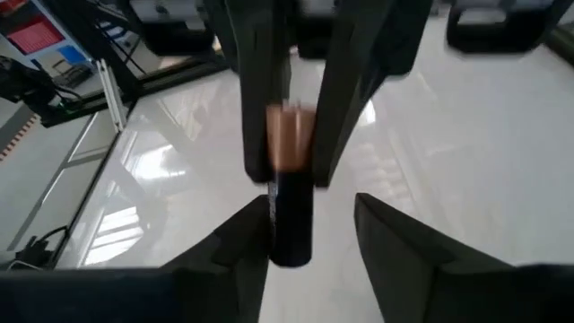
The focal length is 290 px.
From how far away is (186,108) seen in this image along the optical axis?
23.00 inches

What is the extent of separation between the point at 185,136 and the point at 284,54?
453 millimetres

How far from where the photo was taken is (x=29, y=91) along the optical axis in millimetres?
665

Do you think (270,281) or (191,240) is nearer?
(270,281)

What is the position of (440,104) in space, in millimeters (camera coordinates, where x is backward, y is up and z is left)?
(-380, 74, -204)

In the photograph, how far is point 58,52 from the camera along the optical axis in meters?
3.148

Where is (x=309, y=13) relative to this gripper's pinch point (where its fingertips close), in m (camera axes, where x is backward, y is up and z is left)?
(-0.018, 0.083, 0.000)

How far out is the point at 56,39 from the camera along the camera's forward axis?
9.528ft

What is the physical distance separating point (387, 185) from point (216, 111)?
34.3 centimetres

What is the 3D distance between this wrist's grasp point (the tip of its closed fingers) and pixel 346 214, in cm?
22.5

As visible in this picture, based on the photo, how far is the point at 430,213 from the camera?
293mm

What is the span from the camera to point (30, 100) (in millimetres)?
677

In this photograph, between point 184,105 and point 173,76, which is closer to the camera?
point 184,105

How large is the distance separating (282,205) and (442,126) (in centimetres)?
34.2

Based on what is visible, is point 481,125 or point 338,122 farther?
point 481,125

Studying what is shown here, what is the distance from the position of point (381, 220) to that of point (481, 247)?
0.240m

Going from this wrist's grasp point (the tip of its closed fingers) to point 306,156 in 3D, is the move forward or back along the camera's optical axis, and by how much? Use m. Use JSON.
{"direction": "back", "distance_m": 0.028}

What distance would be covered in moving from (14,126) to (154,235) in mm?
3823

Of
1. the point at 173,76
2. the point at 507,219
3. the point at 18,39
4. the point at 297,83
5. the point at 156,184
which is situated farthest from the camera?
the point at 18,39

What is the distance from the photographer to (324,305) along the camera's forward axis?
271mm

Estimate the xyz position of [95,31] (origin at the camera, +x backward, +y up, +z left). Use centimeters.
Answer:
(-55.9, 25.1, 36.9)

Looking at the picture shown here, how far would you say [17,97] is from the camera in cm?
66.6

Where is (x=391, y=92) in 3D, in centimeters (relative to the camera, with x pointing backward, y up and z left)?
(-42.4, 9.9, -15.5)

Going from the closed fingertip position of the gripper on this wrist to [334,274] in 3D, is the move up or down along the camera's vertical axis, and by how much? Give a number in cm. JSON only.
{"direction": "down", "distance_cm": 9.3}

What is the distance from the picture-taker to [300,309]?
0.276 m

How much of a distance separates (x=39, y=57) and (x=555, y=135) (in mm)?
4185

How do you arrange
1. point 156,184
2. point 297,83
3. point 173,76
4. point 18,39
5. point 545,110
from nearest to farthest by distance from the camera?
point 545,110 → point 156,184 → point 297,83 → point 173,76 → point 18,39
